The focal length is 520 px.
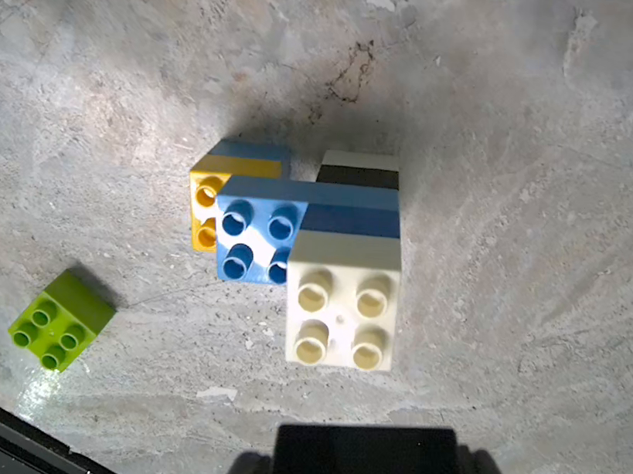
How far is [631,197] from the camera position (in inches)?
9.07

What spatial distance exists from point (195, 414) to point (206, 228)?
0.14m

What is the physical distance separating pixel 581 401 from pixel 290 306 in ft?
0.68

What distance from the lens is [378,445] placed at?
82 millimetres

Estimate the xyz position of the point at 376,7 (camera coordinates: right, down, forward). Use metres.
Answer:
(0.026, -0.089, 0.205)

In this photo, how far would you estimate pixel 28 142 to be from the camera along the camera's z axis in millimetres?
246

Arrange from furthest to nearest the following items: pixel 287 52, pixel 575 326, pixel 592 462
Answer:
1. pixel 592 462
2. pixel 575 326
3. pixel 287 52

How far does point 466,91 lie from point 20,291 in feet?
0.79

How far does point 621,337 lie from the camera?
264 millimetres

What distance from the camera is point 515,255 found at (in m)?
0.25

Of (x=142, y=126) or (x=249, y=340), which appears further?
(x=249, y=340)

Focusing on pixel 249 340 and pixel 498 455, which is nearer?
pixel 249 340

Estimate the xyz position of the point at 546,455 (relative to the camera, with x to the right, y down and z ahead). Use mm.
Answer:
(133, 115, 304)

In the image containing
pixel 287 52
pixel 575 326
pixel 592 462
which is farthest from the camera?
pixel 592 462

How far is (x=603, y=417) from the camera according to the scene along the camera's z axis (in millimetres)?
288

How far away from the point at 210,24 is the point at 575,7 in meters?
0.15

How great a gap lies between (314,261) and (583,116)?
14.3cm

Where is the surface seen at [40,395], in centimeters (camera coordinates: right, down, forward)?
(-15.1, 8.0, 31.3)

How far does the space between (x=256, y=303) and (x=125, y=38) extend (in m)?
0.13

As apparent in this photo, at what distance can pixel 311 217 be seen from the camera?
0.17m

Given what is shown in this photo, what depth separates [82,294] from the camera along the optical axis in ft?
0.90

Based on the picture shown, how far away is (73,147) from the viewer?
0.804ft

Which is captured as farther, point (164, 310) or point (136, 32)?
point (164, 310)
